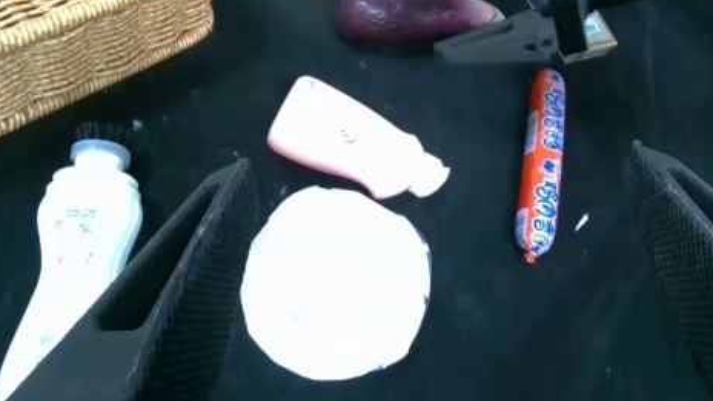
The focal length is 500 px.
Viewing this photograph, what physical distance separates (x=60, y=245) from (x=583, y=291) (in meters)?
0.32

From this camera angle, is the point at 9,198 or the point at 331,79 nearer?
the point at 9,198

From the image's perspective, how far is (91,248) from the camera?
231mm

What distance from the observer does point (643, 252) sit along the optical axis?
1.257ft

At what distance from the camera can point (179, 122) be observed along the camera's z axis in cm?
30.3

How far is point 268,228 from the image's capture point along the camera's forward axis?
0.26 m

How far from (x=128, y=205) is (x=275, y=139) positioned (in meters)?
0.09

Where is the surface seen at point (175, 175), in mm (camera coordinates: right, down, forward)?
(-102, -14, 290)

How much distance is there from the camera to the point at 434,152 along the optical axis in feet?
1.16

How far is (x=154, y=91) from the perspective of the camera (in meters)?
0.31

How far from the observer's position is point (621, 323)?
35.0 centimetres

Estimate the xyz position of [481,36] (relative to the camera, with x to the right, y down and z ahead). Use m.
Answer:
(0.079, -0.104, 0.305)

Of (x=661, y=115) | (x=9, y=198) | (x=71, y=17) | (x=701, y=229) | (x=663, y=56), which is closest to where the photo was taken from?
(x=701, y=229)

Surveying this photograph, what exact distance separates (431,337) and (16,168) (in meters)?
0.24

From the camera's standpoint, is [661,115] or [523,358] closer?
[523,358]

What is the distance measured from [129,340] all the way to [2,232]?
0.749ft

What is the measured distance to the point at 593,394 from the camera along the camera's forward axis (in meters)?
0.32

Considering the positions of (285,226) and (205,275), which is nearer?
(205,275)

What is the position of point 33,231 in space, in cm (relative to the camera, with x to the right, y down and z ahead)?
(-15.9, 1.5, 25.8)

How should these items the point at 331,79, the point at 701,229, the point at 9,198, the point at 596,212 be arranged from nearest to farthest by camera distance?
the point at 701,229 < the point at 9,198 < the point at 331,79 < the point at 596,212

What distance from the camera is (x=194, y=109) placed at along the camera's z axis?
1.016 feet

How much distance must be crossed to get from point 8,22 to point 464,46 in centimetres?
26.2

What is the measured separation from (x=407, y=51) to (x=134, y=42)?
0.19m
